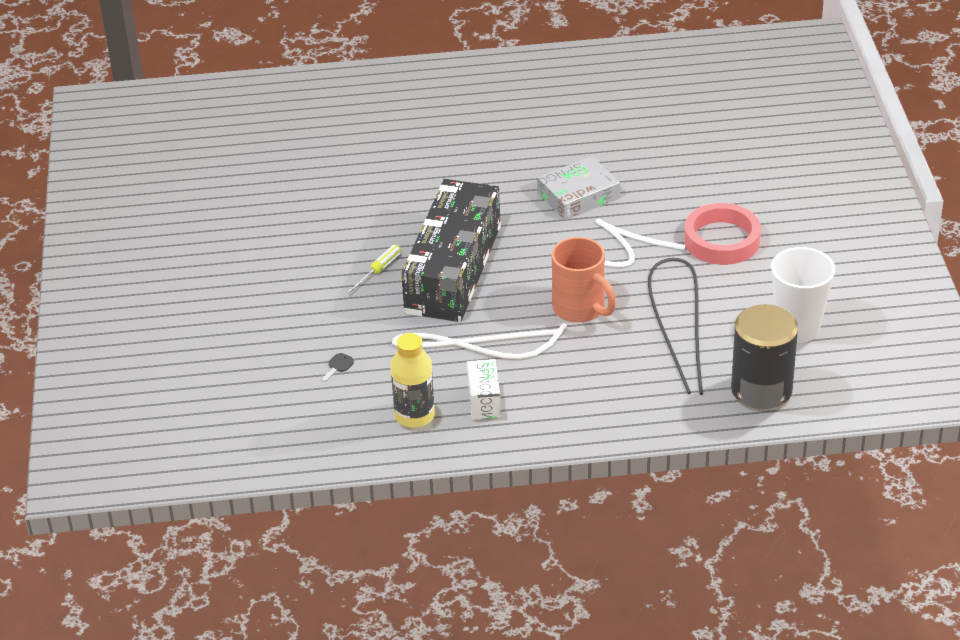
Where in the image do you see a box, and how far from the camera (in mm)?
[483,389], 2569 mm

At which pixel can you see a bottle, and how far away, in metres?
[412, 382], 2.535 metres

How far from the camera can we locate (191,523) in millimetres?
3620

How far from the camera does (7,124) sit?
448.8 cm

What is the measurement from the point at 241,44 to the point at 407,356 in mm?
2296

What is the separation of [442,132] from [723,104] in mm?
400

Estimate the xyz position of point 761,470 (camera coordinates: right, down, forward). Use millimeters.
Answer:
(478, 256, 3671)

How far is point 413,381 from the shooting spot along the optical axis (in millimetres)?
2534

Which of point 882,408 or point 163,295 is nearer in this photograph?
point 882,408

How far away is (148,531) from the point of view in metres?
3.610

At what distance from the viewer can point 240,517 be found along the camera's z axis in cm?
362.7

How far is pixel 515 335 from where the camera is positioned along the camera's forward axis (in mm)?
2693

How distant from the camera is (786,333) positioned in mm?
2525

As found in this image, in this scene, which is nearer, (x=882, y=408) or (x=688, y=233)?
(x=882, y=408)

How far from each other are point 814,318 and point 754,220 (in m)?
0.221

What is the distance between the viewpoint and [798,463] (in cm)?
368.1

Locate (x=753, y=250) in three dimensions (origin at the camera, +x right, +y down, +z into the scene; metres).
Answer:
(0.354, -0.090, 2.798)

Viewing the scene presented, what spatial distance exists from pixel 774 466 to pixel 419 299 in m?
1.155
